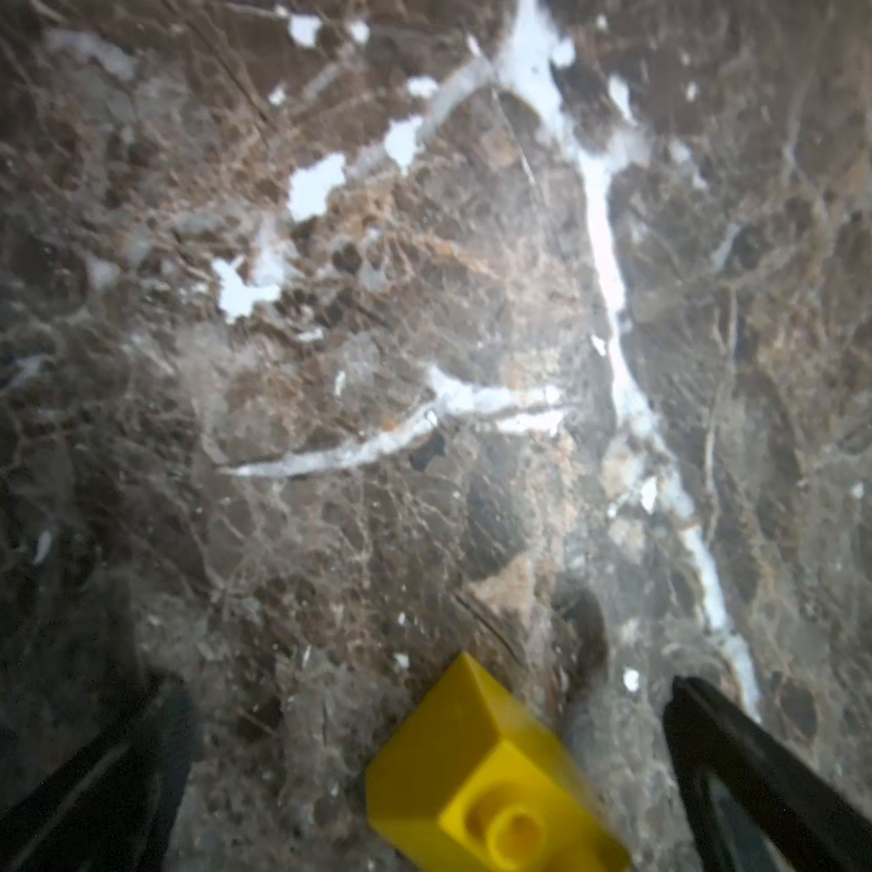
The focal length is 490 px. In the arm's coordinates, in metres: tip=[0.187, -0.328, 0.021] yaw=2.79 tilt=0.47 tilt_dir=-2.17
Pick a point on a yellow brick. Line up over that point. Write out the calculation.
Yellow brick: pixel (483, 779)
Spot straight below the gripper: (421, 694)
Error right in the image ≈ 0.008 m
Error up in the image ≈ -0.002 m
Image right, in the arm's axes = (cos(yaw), sin(yaw)) = (cos(2.79), sin(2.79)) = (-0.939, 0.344)
Image up, in the arm's axes = (-sin(yaw), cos(yaw)) = (-0.344, -0.939)
Move = error right × image right + error up × image up = 0.008 × (-0.939, 0.344) + (-0.002) × (-0.344, -0.939) = (-0.007, 0.005) m
New position = tip + move = (0.187, -0.328) + (-0.007, 0.005) = (0.180, -0.323) m
Distance to move = √((-0.007)² + 0.005²) = 0.009 m
Already lined up (within 0.02 m)? 0.009 < 0.02, so yes
